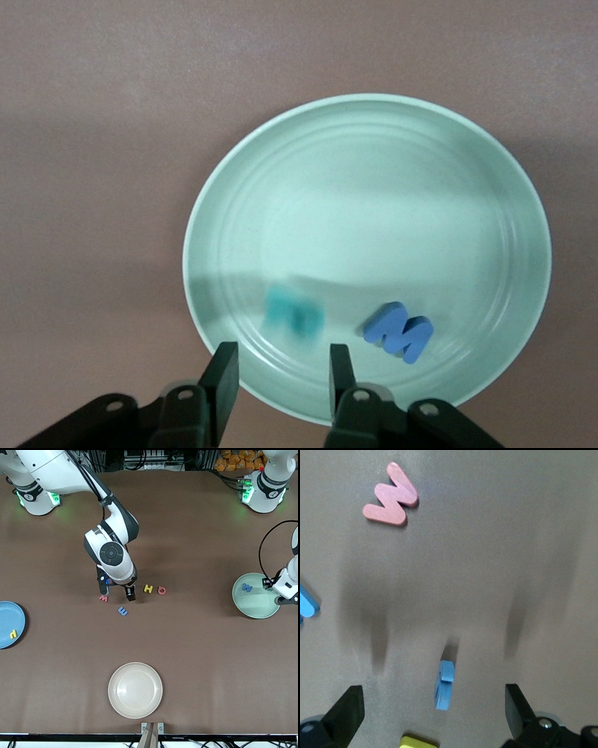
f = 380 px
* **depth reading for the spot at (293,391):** 9.6 inches
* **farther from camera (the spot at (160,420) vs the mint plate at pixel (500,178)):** the mint plate at pixel (500,178)
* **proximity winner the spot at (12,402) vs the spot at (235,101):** the spot at (235,101)
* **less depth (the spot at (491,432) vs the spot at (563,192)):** the spot at (563,192)
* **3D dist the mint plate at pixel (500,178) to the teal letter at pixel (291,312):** 5.6 inches
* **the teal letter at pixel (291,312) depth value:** 9.5 inches
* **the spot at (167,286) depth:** 9.8 inches
